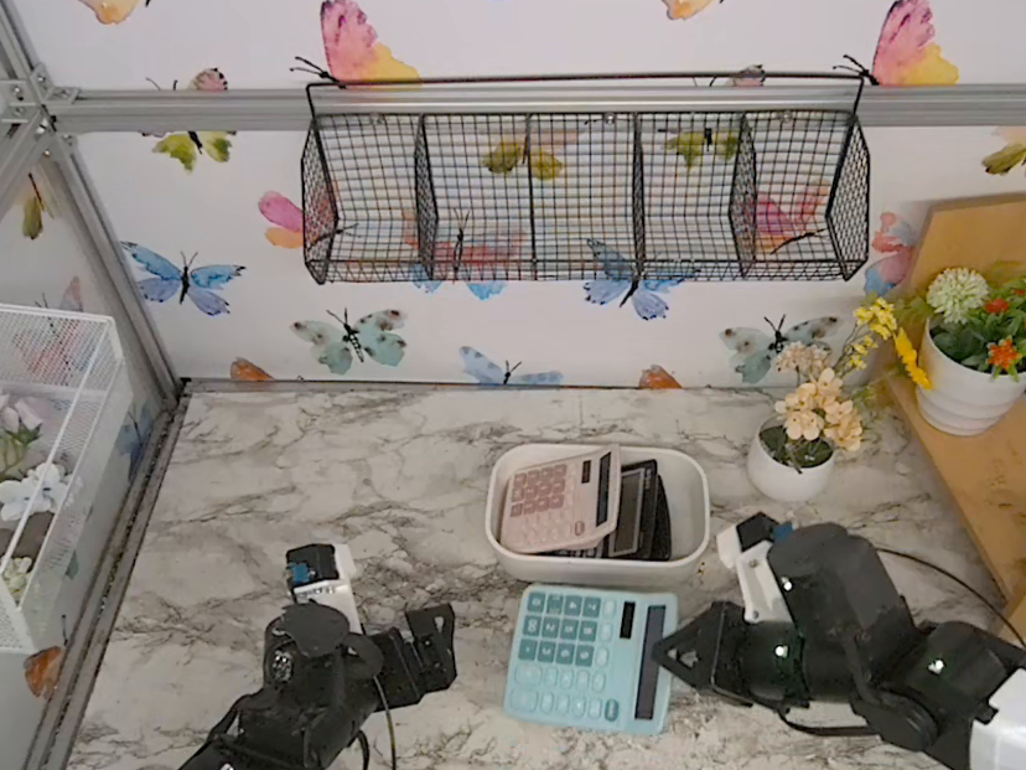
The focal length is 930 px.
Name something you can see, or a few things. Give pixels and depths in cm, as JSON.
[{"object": "dark grey calculator", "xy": [643, 522], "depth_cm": 101.3}, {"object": "pink calculator", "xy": [564, 501], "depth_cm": 104.2}, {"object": "wooden corner shelf", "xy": [1024, 502], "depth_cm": 102.7}, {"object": "small white pot cream flowers", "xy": [797, 453], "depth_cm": 109.0}, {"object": "white pot orange flowers", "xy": [983, 339], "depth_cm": 100.5}]
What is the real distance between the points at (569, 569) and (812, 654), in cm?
39.8
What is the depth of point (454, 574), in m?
1.052
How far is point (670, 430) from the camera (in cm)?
119.1
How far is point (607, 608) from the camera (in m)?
0.814
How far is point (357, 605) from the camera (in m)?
1.023
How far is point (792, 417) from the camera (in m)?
0.980
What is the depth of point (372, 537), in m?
1.089
